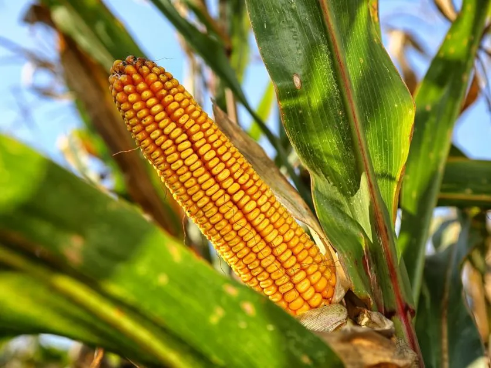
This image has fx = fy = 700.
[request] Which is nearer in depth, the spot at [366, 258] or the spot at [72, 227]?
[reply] the spot at [72, 227]
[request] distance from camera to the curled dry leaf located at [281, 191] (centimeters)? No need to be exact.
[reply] 41 cm
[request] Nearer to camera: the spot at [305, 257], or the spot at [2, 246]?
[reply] the spot at [2, 246]
